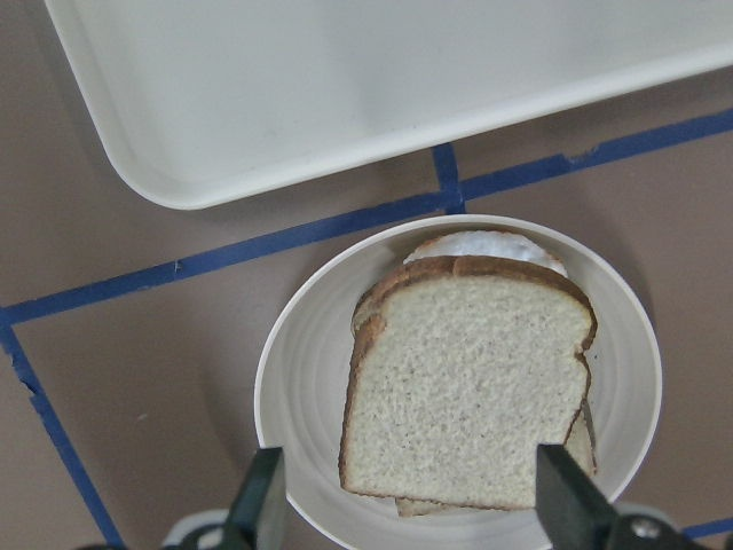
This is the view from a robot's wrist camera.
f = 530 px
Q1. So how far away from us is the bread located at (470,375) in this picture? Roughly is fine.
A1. 23 centimeters.

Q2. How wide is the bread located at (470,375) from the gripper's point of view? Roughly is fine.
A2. 10 centimeters.

